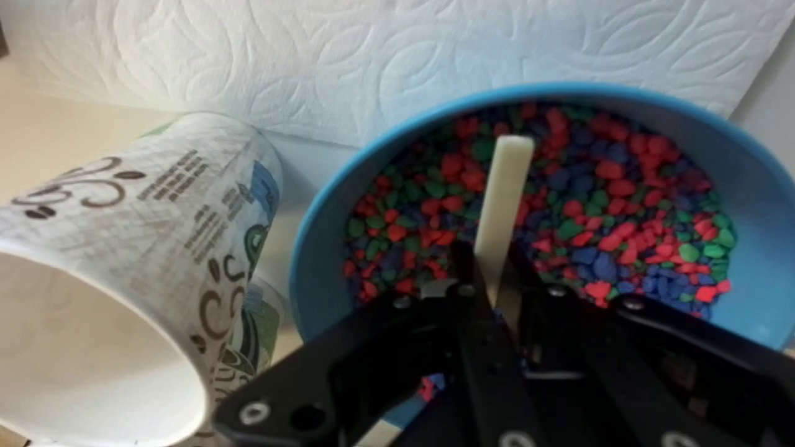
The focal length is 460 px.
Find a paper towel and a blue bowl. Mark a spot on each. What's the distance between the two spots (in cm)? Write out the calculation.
Paper towel: at (321, 69), depth ≈ 18.0 cm
Blue bowl: at (754, 309), depth ≈ 16.3 cm
Gap in the image plane ≈ 18.2 cm
Depth gap = 18.0 - 16.3 = 1.7 cm
Total distance = √(gap in the image plane² + depth gap²) = √(18.2² + 1.7²) = 18.3 cm
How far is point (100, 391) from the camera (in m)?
0.151
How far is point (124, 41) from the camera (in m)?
0.178
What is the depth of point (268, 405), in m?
0.085
